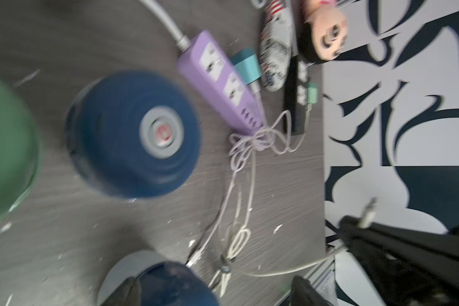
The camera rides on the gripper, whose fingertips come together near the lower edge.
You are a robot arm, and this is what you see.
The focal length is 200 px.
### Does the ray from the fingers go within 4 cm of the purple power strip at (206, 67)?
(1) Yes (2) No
2

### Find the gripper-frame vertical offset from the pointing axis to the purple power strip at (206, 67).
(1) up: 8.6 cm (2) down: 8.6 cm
1

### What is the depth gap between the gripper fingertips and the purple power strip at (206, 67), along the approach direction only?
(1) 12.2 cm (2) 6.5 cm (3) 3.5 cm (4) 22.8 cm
4

